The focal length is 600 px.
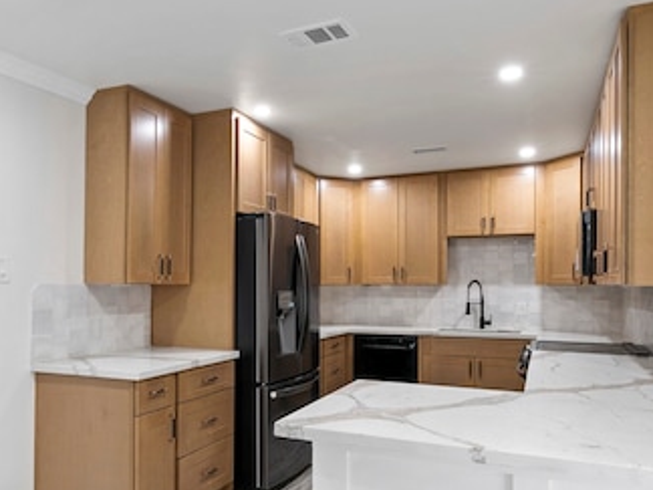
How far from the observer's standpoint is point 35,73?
9.27 ft

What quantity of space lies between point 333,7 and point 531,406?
1.58 metres

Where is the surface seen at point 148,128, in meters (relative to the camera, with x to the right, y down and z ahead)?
(-0.99, -0.64, 3.26)

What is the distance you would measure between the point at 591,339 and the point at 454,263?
1.42 m

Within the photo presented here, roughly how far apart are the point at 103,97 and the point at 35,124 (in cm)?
42

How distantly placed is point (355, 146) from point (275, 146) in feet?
2.32

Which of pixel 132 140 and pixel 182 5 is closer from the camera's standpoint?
pixel 182 5

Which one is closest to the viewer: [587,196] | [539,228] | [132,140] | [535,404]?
[535,404]

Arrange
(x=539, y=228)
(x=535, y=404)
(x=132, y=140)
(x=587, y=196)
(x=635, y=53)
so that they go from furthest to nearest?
(x=539, y=228) → (x=587, y=196) → (x=132, y=140) → (x=635, y=53) → (x=535, y=404)

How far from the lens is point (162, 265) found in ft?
11.0

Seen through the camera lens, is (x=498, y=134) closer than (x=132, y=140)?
No

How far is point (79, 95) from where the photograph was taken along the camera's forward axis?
3.11 metres

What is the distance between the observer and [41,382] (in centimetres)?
281

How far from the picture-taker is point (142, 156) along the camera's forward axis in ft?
10.5

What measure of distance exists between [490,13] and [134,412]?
2.22 metres

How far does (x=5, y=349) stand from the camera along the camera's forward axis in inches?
104

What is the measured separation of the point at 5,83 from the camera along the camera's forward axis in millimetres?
2711

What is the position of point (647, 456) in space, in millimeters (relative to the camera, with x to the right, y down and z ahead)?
(709, 478, 1418)

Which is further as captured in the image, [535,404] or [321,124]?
[321,124]

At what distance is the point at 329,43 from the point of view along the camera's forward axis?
2681mm

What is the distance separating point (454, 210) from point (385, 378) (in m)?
1.55

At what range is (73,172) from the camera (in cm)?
309

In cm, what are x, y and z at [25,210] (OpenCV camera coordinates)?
(-147, -17, 278)
